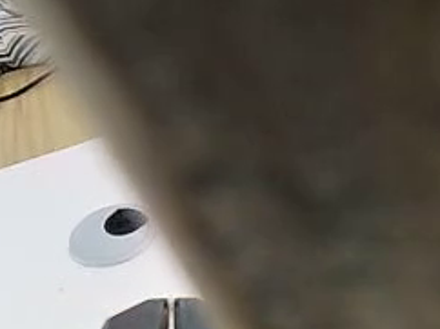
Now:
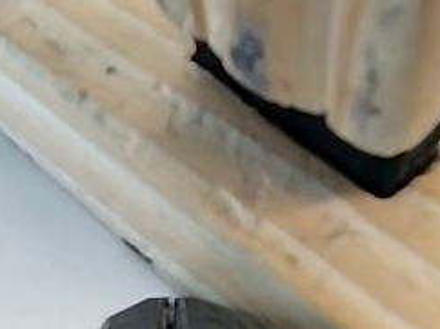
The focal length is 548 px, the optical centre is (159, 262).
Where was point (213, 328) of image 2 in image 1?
on the gripper
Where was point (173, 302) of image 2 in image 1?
on the gripper
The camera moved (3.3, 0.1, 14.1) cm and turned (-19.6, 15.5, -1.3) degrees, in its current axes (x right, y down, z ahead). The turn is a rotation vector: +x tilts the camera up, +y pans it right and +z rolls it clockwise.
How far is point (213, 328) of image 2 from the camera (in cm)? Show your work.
Same point in image 1: it moves with the camera, so can't triangulate
Estimated depth: about 8.1 cm
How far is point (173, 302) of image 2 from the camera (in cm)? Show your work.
Same point in image 1: it moves with the camera, so can't triangulate
Estimated depth: about 9.3 cm
